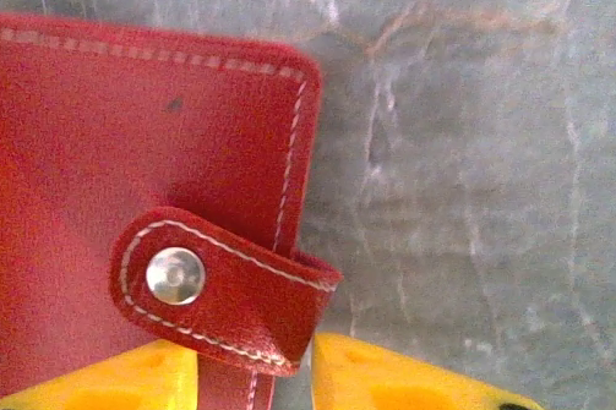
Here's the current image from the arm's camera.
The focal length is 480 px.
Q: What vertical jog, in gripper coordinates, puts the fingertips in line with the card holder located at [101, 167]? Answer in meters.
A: The up/down offset of the card holder located at [101, 167] from the tool axis, in the gripper's own frame, is 0.034 m up.
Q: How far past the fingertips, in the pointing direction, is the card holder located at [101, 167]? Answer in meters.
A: The approach depth from the fingertips to the card holder located at [101, 167] is about 0.014 m.
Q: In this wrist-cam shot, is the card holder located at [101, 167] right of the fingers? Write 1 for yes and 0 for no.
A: 0
